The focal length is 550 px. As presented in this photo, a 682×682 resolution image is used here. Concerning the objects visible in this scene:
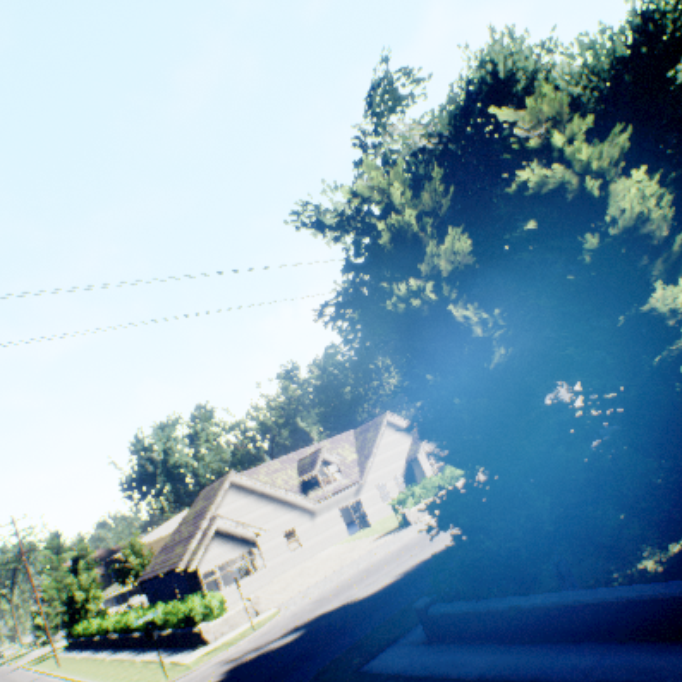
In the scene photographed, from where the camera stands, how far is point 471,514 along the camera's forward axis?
10806mm

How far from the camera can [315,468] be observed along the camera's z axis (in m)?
41.8

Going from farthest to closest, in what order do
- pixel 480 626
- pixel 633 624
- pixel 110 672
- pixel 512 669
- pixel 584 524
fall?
pixel 110 672 → pixel 480 626 → pixel 584 524 → pixel 512 669 → pixel 633 624

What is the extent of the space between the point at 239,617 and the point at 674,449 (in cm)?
2258

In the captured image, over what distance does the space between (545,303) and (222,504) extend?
32443mm

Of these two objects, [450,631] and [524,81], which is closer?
[450,631]

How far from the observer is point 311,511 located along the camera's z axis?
40601mm

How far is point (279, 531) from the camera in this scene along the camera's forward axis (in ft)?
127

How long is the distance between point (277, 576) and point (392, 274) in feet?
99.9

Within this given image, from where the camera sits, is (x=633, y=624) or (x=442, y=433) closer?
(x=633, y=624)

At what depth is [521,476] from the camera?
10.8 meters

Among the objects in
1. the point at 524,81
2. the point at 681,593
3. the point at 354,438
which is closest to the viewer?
the point at 681,593

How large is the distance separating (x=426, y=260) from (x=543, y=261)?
4139 mm

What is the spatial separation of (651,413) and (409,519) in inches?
1015

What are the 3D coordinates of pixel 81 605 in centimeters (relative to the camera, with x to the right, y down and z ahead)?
(-2565, 2658, 5655)

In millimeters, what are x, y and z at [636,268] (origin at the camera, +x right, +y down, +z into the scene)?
(5130, -1234, 9143)

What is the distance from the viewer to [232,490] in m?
38.3

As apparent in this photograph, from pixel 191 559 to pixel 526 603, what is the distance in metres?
28.3

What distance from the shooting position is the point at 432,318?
38.4ft

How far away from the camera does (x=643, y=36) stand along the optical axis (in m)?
12.2

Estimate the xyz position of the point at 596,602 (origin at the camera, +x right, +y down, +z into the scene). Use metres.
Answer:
(4.38, 4.46, 8.89)

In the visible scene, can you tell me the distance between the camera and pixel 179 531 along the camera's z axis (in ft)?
133

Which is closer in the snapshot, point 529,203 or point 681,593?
point 681,593
